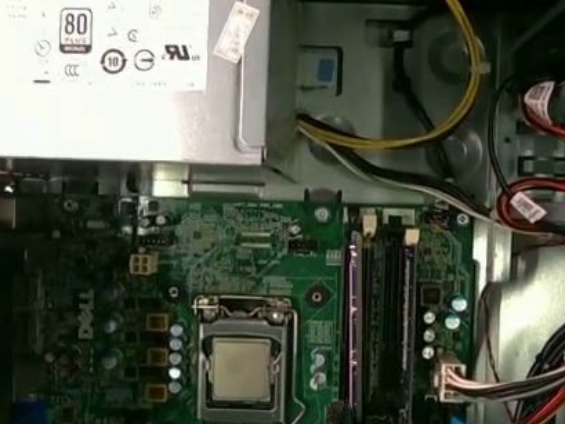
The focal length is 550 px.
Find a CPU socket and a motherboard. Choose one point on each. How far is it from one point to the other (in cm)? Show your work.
CPU socket: at (245, 341), depth ≈ 28.0 cm
Motherboard: at (195, 332), depth ≈ 28.4 cm
Offset in the image plane ≈ 2.7 cm
Depth offset = 28.4 - 28.0 = 0.4 cm
Straight-line distance = sqrt(offset in the image plane^2 + depth offset^2) = sqrt(2.7^2 + 0.4^2) = 2.7 cm
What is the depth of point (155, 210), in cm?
28.6
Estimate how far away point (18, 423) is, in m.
0.267
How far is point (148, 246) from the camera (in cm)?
28.6
